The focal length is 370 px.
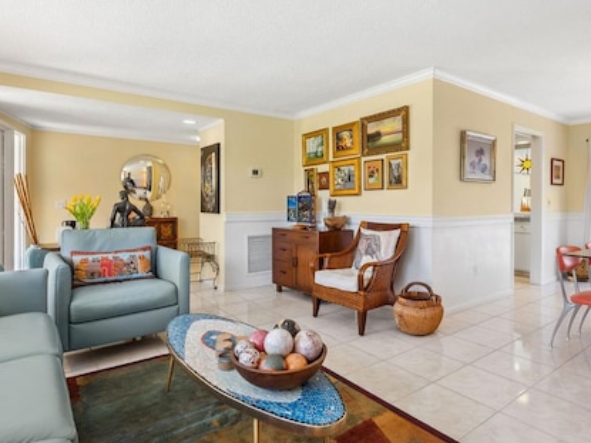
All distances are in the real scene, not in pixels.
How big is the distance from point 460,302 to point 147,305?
3017 mm

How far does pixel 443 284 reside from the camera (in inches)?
146

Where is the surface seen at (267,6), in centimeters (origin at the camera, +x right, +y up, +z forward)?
(-18, 140, 239)

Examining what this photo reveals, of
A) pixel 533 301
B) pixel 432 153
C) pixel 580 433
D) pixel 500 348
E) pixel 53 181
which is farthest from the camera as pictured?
pixel 53 181

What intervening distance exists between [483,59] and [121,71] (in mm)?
3375

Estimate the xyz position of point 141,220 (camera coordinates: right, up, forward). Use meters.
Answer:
(-1.92, 0.03, 4.82)

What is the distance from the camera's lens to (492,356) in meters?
2.70

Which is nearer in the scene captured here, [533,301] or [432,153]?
[432,153]

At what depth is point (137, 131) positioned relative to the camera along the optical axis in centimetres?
630

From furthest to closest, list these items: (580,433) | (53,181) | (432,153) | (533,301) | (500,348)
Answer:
(53,181) → (533,301) → (432,153) → (500,348) → (580,433)

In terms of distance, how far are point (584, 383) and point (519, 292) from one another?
2.52 metres

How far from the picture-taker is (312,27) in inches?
105

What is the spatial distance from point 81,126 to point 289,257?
3838 mm

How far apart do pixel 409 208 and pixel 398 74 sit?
135 cm

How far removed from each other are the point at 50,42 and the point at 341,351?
3313mm

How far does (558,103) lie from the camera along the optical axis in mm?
4498

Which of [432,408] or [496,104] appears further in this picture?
[496,104]

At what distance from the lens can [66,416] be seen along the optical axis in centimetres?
129

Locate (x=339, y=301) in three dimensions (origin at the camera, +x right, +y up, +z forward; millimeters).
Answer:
(424, -735, 3470)

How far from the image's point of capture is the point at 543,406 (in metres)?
2.03

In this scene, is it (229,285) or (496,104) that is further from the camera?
(229,285)

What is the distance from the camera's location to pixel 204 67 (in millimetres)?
3533

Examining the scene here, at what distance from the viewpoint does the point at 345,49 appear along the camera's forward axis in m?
3.05
